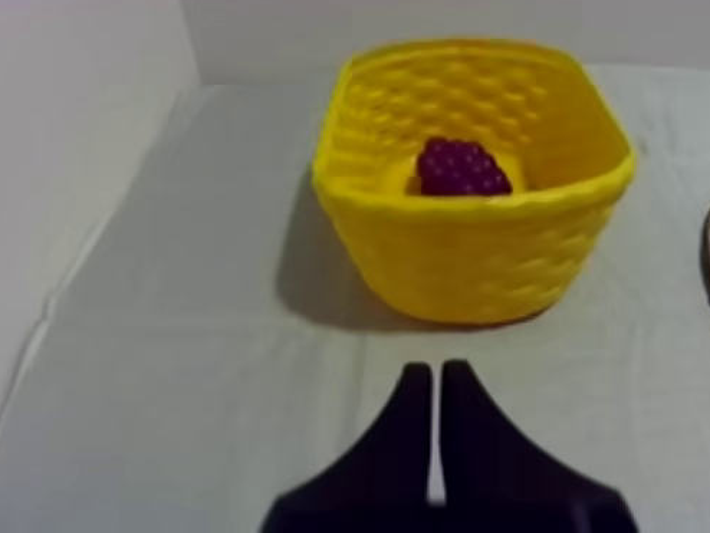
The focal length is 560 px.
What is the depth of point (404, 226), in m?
0.292
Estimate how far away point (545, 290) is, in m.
0.347
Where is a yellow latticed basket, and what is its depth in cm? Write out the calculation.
Position in the image: (469, 260)
Endpoints: (314, 181), (628, 181)
Size in the image = 628 − 314 = 314 px
True size ≈ 17.8 cm
Depth = focal length × true size ÷ size in the image = 560 × 17.8 ÷ 314 = 31.7 cm
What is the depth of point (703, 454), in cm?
28.4
